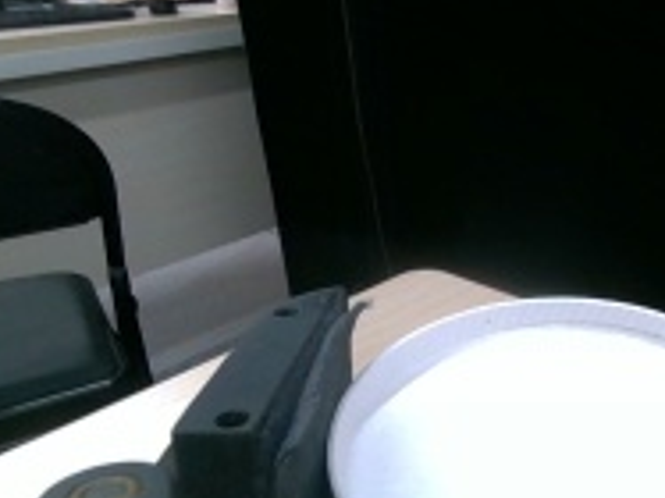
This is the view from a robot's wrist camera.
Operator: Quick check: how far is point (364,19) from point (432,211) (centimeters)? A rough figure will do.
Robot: Roughly 38 centimeters
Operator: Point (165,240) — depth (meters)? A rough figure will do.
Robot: Roughly 1.67 meters
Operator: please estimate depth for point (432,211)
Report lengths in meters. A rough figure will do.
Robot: Roughly 1.52 meters
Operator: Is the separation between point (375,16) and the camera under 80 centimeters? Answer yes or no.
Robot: No
